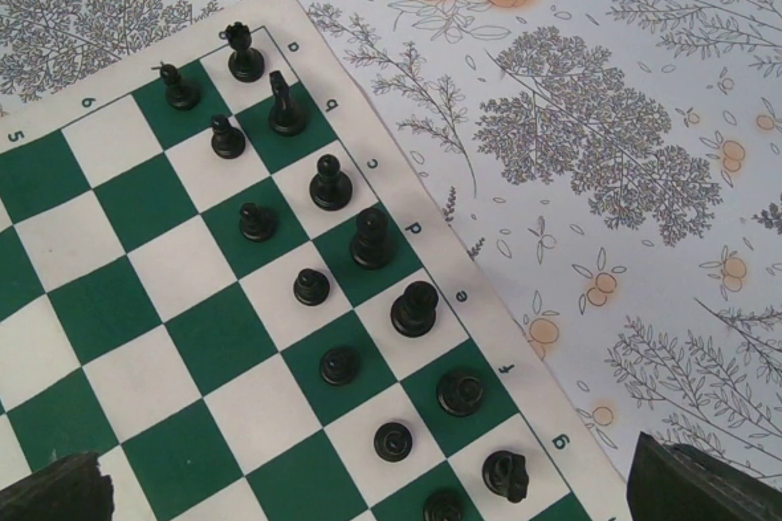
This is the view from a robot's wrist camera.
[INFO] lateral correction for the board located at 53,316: Left.
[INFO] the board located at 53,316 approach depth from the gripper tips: 14.1 cm.
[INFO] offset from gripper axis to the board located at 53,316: Left 14.4 cm, then down 4.8 cm.
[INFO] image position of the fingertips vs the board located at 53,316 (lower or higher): Lower.
